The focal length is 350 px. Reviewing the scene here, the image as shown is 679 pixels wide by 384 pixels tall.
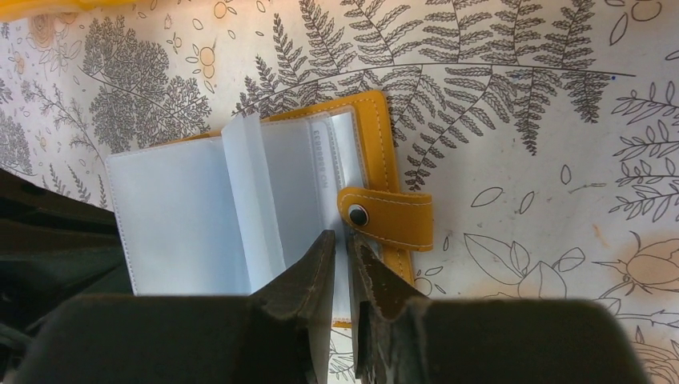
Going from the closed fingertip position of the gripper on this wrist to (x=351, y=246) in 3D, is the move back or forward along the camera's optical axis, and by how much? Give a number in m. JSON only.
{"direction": "back", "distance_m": 0.018}

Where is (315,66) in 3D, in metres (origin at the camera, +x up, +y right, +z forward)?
(0.057, -0.012, 0.153)

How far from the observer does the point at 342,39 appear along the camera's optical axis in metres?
0.146

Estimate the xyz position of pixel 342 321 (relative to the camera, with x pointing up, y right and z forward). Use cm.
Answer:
(-6.0, 0.0, 16.5)

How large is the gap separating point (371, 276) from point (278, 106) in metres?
0.105

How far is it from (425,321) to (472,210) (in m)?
0.105

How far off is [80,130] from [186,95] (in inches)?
4.72

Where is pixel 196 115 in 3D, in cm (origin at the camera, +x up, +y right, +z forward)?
(4.5, -8.2, 19.3)

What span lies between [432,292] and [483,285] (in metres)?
0.021

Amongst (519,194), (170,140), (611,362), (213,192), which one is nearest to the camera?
(611,362)

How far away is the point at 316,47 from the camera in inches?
5.98

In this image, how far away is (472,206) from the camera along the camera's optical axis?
0.131 metres

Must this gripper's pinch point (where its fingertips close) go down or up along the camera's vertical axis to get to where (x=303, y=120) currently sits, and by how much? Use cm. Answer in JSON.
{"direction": "up", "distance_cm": 5.1}

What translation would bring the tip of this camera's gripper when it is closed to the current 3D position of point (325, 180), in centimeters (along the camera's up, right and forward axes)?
(2.5, -0.7, 0.0)

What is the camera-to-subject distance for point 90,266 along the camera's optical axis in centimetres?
15.8

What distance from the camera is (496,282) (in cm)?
13.1

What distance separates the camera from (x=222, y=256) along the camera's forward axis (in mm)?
153

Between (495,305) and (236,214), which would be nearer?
(495,305)

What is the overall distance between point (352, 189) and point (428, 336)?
108 millimetres

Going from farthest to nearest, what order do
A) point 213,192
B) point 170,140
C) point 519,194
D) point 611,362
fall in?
point 170,140, point 213,192, point 519,194, point 611,362

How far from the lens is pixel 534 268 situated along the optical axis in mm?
124

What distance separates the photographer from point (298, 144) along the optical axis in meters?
0.147

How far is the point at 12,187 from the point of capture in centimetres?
15.2

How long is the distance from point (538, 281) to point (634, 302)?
0.091 feet

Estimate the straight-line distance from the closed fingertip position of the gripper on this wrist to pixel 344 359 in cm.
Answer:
6.6

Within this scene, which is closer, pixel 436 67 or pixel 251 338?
pixel 251 338

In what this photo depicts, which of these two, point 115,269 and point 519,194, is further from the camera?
point 115,269
